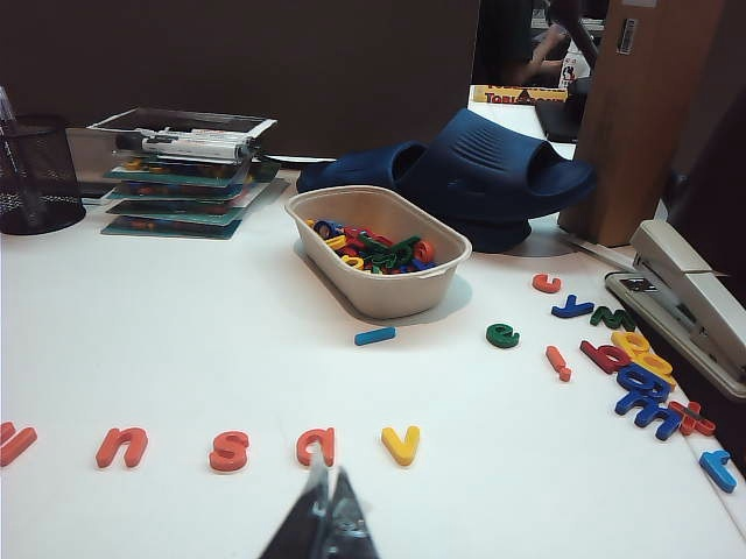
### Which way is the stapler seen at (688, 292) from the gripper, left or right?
Hmm, right.

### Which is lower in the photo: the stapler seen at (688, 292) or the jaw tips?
The jaw tips are lower in the photo.

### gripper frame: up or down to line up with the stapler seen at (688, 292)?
In the gripper's own frame, the vertical direction toward the stapler seen at (688, 292) is down.

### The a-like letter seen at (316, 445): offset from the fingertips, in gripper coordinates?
The gripper should go 3.0 centimeters to the left, 15.5 centimeters down and 14.2 centimeters forward.

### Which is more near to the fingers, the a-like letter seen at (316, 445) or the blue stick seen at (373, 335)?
It's the a-like letter.

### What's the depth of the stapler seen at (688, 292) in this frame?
Approximately 38.3 centimeters.

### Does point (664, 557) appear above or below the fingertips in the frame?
In the frame, point (664, 557) is below the fingertips.

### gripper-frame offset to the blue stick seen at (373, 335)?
Measured from the fingertips in the tool frame, the blue stick seen at (373, 335) lies 0.1 centimeters to the left, 15.7 centimeters down and 24.5 centimeters forward.

